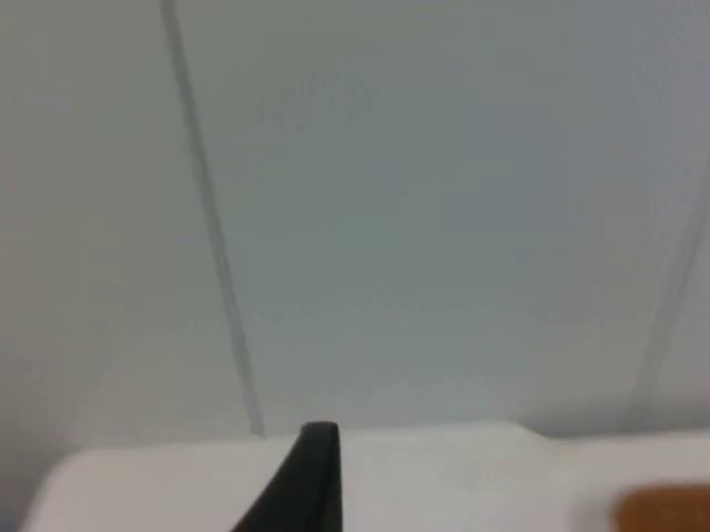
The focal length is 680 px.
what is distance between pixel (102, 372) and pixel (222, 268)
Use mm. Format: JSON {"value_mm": 178}
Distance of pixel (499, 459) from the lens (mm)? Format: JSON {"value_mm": 683}
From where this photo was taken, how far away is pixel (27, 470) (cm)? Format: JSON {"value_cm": 70.3}
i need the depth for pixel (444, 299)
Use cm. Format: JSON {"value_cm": 61.8}
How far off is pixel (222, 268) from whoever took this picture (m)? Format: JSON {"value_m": 0.577}
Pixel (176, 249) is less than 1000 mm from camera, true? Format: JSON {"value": true}
